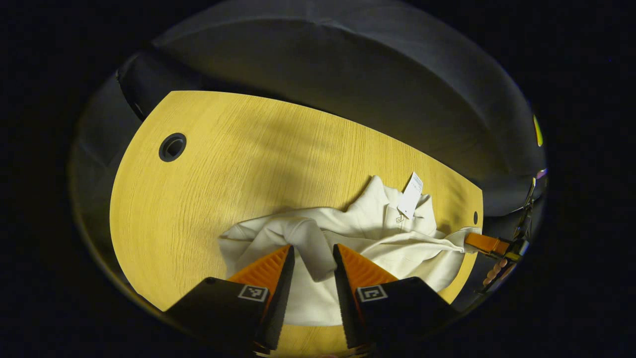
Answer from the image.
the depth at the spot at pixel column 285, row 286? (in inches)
3.4 inches.
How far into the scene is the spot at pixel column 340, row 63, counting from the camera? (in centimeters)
14.5 centimeters.
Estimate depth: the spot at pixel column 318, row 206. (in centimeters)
19.6 centimeters.
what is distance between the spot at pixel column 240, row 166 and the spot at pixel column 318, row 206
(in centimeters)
11.5 centimeters.
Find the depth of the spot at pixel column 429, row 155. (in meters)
0.294 meters.
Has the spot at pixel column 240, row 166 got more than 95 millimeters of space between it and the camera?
Yes.
